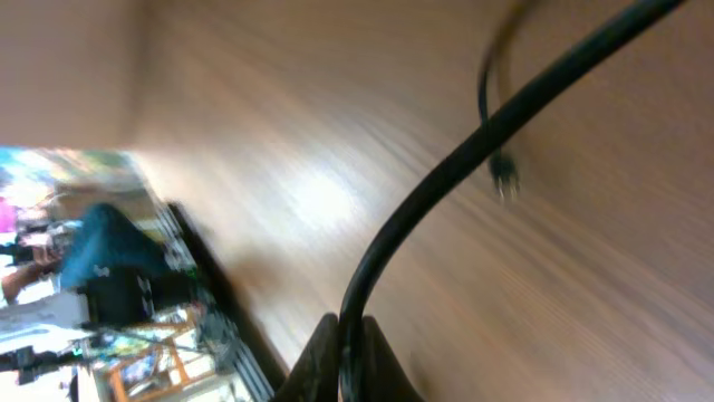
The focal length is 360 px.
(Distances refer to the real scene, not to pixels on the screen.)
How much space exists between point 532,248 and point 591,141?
0.240 feet

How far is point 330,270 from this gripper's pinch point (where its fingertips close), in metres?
0.288

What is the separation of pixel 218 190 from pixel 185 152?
0.151 meters

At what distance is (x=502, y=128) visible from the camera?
7.9 cm

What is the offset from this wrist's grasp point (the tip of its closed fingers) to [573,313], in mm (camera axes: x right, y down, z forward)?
(133, 34, 122)

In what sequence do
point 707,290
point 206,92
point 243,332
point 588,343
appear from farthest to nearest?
point 206,92 > point 243,332 > point 588,343 > point 707,290

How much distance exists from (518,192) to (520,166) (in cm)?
1.7

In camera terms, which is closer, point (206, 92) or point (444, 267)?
point (444, 267)

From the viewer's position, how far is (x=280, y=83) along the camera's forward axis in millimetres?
429

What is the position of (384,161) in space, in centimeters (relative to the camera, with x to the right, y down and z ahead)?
(2.7, -3.4, 31.9)

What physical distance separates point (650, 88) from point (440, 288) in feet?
0.599

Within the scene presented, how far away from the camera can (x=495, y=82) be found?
24.4 centimetres

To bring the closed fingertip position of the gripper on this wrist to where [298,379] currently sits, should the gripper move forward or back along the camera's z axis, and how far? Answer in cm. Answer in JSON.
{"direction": "back", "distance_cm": 3.3}

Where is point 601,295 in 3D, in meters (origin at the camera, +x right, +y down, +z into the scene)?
(0.142, 0.055, 0.206)

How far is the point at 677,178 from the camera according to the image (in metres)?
0.180

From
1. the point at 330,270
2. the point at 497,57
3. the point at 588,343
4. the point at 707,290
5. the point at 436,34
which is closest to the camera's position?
the point at 707,290

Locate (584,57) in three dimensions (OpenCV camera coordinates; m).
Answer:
(0.047, -0.029, 0.074)

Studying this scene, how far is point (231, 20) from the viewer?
50.8 centimetres

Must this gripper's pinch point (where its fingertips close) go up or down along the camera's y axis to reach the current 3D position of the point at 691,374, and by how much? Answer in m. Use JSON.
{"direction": "down", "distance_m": 0.053}

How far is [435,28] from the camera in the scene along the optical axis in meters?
0.275

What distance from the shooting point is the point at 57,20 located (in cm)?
70.7

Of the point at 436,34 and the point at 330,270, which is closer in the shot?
the point at 436,34

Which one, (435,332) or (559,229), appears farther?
(435,332)

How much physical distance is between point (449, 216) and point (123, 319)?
429 mm

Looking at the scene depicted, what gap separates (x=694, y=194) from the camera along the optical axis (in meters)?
0.176

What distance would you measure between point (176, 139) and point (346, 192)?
48.1cm

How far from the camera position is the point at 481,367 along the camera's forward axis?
262 millimetres
